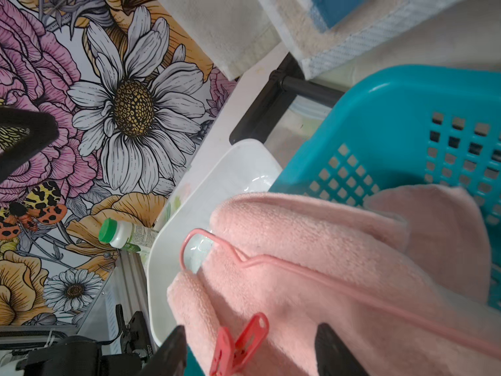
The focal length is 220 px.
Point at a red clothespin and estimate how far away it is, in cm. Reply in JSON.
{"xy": [237, 349], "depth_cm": 13.6}
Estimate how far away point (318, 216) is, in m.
0.139
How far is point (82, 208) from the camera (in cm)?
48.4
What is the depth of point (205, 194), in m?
0.326
